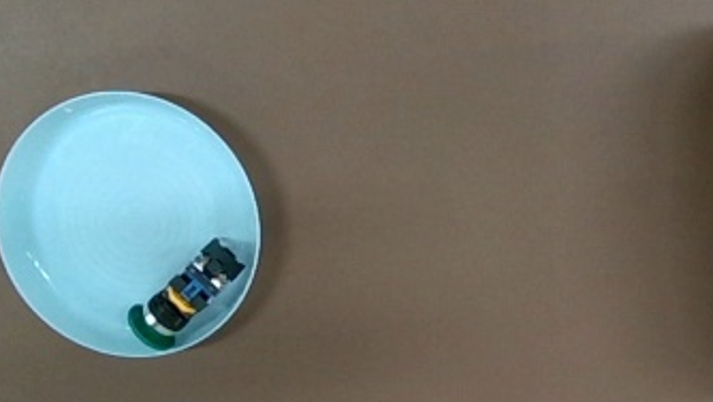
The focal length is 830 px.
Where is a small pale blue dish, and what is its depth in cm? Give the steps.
Pixel: (116, 187)
Edge pixels: (127, 93), (127, 356)
Size in the image = 356 − 93 = 263 px
Physical size ≈ 18.3 cm
Depth = focal length × physical size ÷ size in the image = 830 × 18.3 ÷ 263 = 57.8 cm
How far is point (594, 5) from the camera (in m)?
0.537
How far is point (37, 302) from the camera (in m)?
0.576
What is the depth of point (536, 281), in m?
0.571
